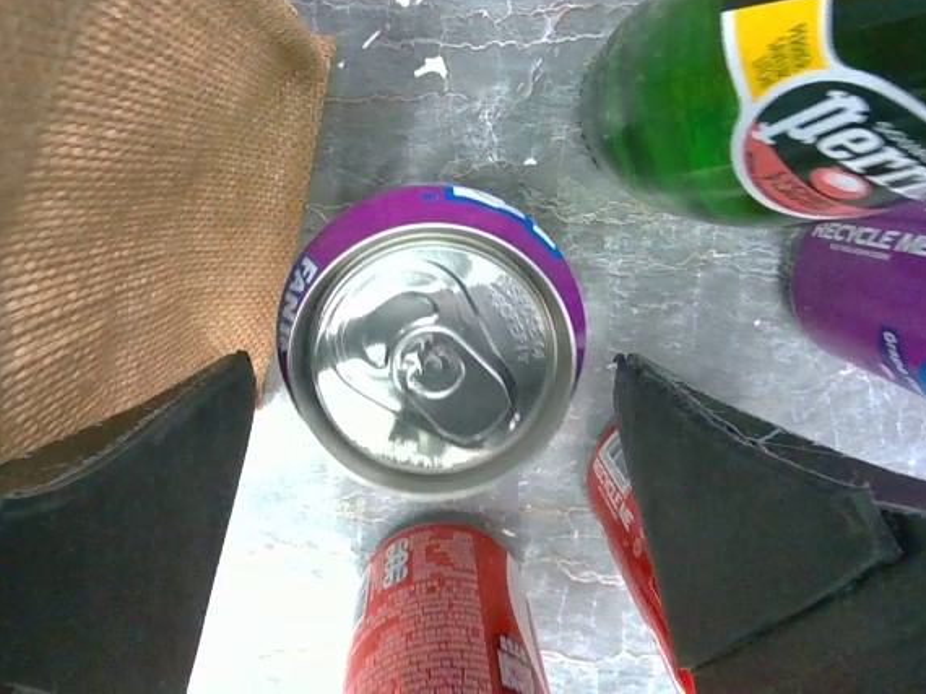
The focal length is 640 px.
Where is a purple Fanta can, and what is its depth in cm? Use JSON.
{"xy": [431, 312], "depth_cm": 14.5}
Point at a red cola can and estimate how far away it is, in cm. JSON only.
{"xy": [442, 624], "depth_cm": 18.6}
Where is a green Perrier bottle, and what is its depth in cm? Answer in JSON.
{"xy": [782, 88], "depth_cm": 10.7}
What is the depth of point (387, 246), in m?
0.142
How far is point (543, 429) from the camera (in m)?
0.152
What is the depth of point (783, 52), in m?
0.105
